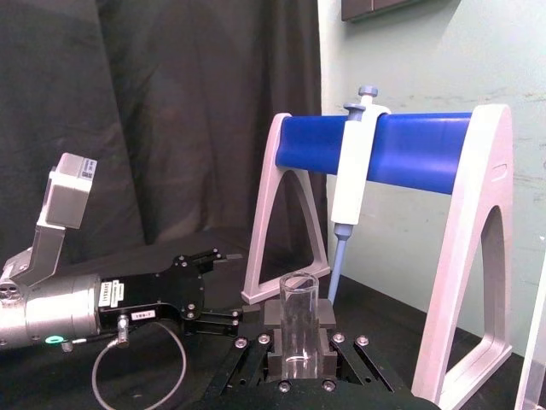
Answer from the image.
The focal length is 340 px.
How much distance separates the camera from the spot at pixel 266,106? (Unit: cm) Answer: 83.1 cm
How much distance separates the camera from the spot at pixel 104,95? (Unit: cm) Answer: 63.7 cm
How far away from the viewer does the spot at pixel 159,302 sit? (Unit: cm) Answer: 32.3 cm
In terms of depth, which comes first from the camera: the spot at pixel 438,148 or the spot at pixel 257,31? Answer: the spot at pixel 438,148
Depth check: which is nearer the camera, the spot at pixel 481,182 or the spot at pixel 215,286? Answer: the spot at pixel 481,182
